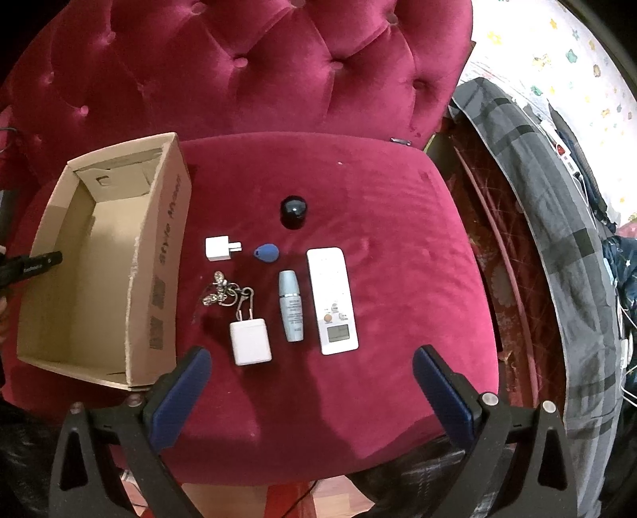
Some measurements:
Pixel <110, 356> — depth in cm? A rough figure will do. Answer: 24 cm
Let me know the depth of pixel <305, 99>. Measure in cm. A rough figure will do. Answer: 38 cm
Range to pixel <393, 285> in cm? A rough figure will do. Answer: 35 cm
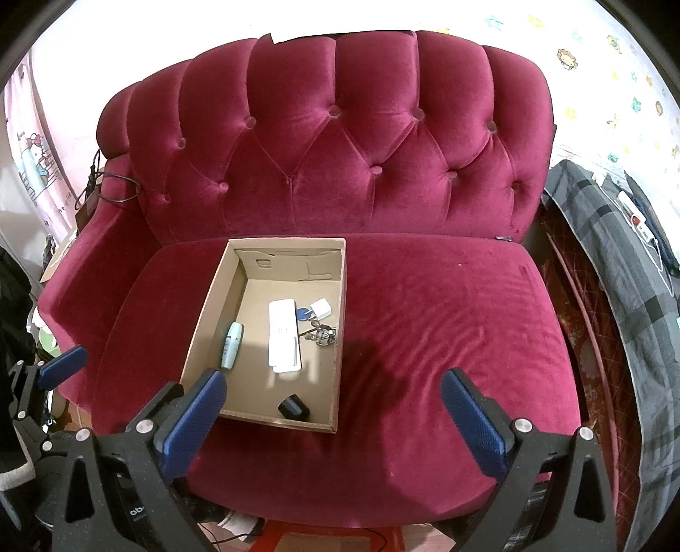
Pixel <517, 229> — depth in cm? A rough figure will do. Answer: 57 cm
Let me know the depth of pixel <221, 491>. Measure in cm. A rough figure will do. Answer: 30 cm
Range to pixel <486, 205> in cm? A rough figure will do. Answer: 53 cm
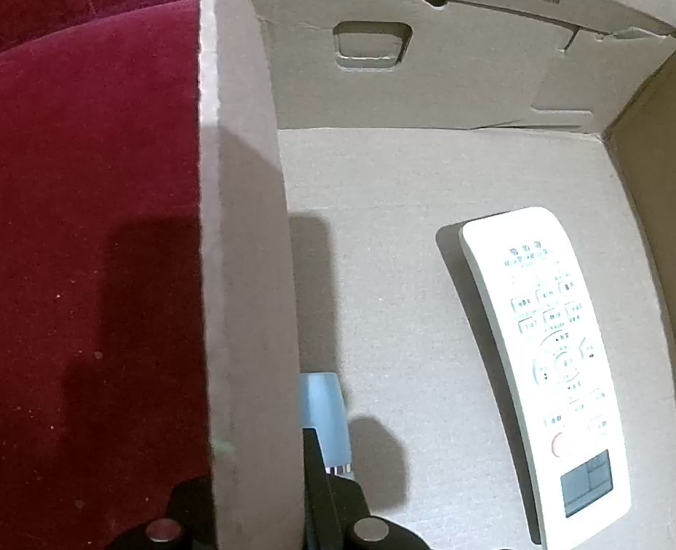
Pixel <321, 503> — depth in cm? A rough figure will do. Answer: 8 cm
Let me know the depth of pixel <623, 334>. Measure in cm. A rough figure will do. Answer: 18 cm
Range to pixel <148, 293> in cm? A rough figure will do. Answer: 17 cm
